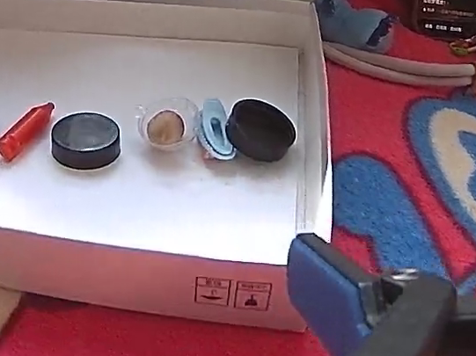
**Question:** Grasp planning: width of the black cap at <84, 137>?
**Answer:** about 33 millimetres

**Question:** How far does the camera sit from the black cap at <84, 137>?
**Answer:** about 312 millimetres

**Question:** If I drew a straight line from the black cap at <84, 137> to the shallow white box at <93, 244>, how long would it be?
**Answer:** about 99 millimetres

